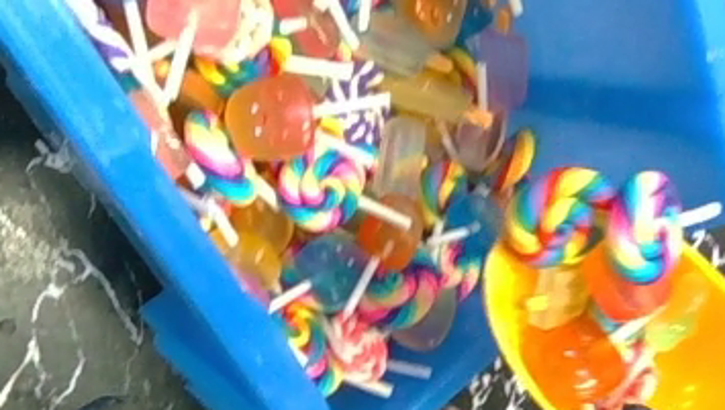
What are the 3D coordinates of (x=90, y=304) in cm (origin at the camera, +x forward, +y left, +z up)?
(26.7, 8.2, -3.1)

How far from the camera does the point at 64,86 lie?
5.67 inches

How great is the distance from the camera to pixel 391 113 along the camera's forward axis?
0.27 metres

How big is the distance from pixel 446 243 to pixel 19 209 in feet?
0.42

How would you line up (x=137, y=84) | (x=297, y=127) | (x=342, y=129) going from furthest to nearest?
(x=342, y=129) > (x=297, y=127) > (x=137, y=84)

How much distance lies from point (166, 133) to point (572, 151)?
13.4 cm

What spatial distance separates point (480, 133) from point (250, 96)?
0.300ft

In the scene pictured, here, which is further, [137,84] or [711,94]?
[711,94]

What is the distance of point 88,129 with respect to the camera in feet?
0.48

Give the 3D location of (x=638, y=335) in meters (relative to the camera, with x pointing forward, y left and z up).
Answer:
(0.218, -0.069, -0.033)

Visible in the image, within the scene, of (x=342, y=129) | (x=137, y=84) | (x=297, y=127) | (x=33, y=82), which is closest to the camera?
(x=33, y=82)

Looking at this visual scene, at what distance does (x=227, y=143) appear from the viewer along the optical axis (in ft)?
0.74

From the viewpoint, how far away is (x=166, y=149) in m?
0.21

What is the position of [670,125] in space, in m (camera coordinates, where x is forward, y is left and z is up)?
(0.248, -0.086, 0.022)

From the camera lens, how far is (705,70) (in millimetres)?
229

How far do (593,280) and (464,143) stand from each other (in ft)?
0.29

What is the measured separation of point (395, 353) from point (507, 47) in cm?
10.2

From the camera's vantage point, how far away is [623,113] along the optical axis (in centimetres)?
25.8

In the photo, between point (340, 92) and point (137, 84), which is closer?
point (137, 84)

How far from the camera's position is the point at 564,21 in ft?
0.84

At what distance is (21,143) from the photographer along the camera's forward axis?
248 mm

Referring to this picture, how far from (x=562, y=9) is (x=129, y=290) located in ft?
0.50

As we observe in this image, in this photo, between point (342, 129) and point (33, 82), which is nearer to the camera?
point (33, 82)
